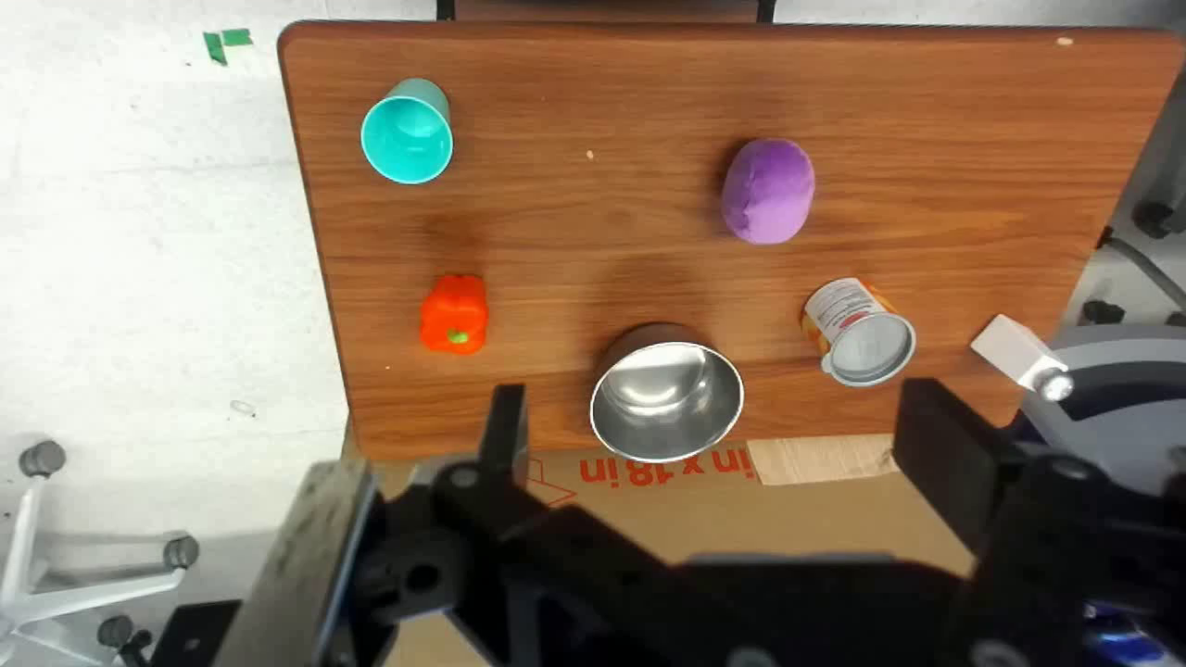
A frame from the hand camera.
The width across the white shaker works out to four centimetres.
In real life, the white shaker is about nine centimetres long.
The width of the orange-red pepper is five centimetres.
Edge to edge, the purple ball spans six centimetres.
Of the cup and the open can, the more remote from the camera is the open can.
Comparing how far the pot and the orange-red pepper are from the camera, the nearer is the orange-red pepper.
